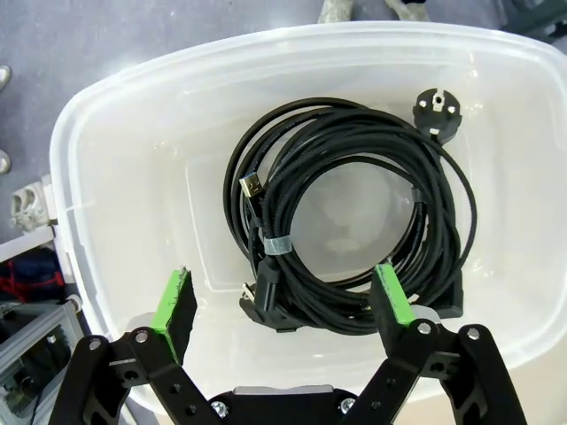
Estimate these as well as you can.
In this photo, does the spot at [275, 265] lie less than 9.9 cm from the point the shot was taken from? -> No.
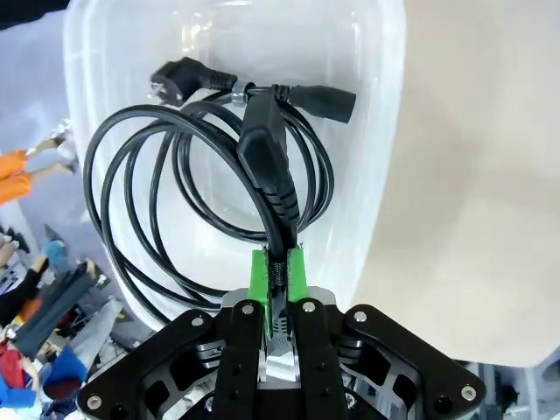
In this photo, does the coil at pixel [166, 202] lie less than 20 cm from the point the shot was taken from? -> No.
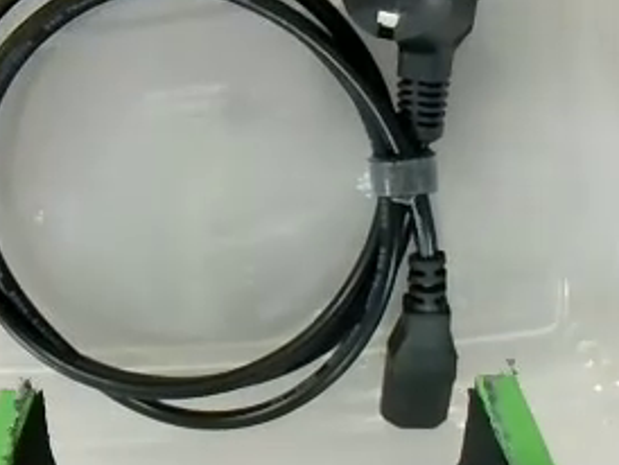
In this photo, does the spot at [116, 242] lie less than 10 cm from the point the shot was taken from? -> No.
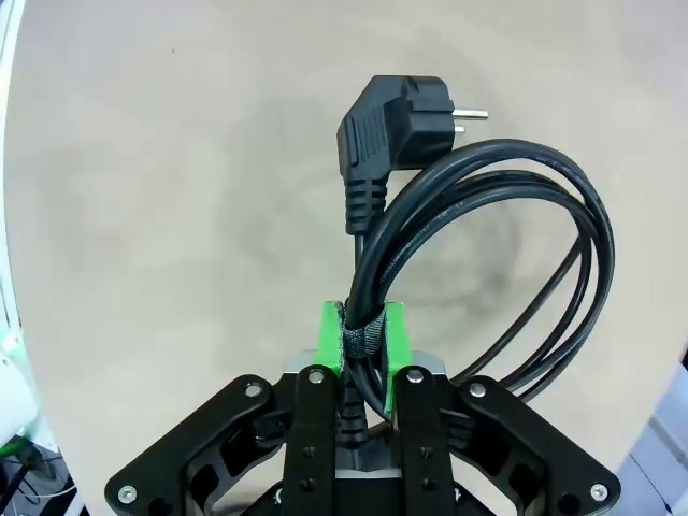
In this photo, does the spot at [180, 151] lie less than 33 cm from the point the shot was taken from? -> Yes.
